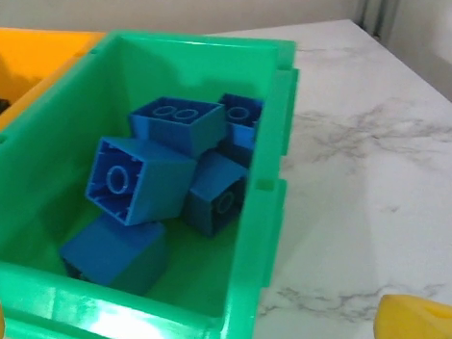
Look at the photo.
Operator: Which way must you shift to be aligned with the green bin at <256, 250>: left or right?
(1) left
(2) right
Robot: (2)
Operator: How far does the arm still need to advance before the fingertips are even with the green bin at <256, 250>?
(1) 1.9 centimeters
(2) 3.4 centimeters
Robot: (2)
